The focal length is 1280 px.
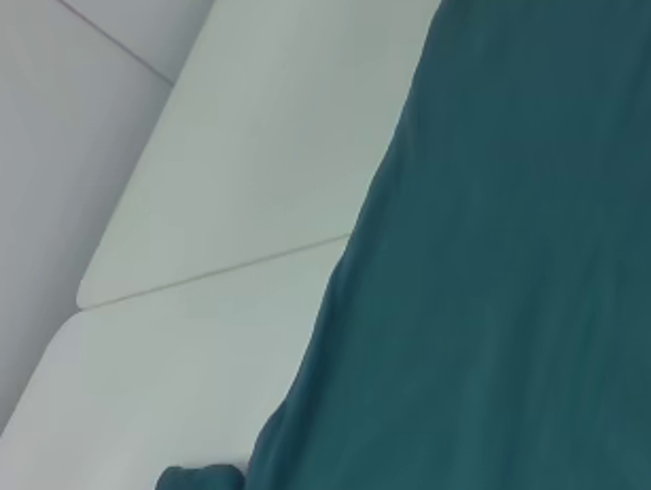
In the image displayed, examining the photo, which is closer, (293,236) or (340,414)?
(340,414)

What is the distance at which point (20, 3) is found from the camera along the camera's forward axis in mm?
957

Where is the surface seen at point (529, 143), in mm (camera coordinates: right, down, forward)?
(89, -44, 557)

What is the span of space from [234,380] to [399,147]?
5.75 inches

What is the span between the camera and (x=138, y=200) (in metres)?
0.919

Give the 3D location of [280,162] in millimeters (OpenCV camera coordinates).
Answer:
(-26, -49, 762)

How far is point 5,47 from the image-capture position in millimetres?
948

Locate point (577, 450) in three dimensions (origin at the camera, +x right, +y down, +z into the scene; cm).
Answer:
(8.5, 7.0, 43.0)

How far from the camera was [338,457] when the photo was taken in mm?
538

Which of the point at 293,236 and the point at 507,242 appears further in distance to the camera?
the point at 293,236

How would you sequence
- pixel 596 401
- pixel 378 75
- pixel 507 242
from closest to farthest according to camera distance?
1. pixel 596 401
2. pixel 507 242
3. pixel 378 75

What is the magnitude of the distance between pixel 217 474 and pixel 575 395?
218 mm

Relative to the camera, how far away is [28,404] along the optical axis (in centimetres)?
86.7

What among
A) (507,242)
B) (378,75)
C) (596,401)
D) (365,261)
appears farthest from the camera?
(378,75)

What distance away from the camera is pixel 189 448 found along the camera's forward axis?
654mm

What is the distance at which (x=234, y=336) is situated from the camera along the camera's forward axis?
0.685m

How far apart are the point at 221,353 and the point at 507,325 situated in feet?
0.745

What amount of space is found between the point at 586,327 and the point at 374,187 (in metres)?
0.200

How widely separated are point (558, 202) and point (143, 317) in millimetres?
355

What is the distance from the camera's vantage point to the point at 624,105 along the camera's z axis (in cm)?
51.6

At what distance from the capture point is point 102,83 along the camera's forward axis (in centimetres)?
98.8

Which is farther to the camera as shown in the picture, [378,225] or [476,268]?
[378,225]

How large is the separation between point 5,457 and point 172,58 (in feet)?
1.136
